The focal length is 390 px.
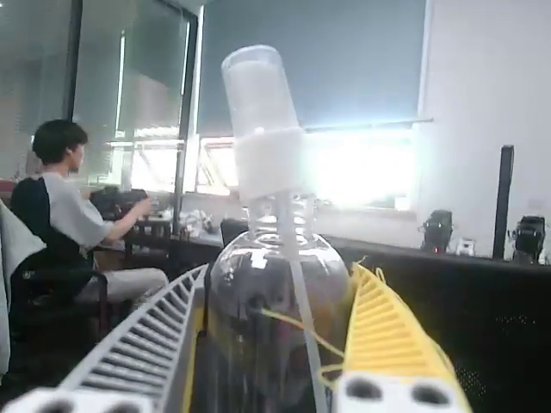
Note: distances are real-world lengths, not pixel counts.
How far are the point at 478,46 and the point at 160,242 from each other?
1970 millimetres

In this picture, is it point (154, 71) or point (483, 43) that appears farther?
point (154, 71)

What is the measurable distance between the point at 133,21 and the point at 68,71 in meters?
0.72

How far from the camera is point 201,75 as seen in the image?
319.9 centimetres

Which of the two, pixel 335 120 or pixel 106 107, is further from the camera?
pixel 106 107

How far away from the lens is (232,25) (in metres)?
3.06

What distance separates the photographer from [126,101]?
325.3cm

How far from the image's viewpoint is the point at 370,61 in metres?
2.34

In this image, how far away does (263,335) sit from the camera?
0.349ft

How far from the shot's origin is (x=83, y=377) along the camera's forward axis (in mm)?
79

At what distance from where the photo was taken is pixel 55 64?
2.96m

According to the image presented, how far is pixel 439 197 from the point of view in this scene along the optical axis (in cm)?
203.8

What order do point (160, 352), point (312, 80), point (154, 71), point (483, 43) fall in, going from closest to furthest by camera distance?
point (160, 352), point (483, 43), point (312, 80), point (154, 71)

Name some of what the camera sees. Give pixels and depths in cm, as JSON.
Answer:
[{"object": "capped bottle", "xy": [276, 302], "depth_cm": 10.6}]

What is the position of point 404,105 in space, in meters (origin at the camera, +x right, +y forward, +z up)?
(0.775, 2.195, 0.538)

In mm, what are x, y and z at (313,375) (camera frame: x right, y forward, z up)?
(13, 104, -46)

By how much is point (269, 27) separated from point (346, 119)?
0.99 m

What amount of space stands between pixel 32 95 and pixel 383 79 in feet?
8.02
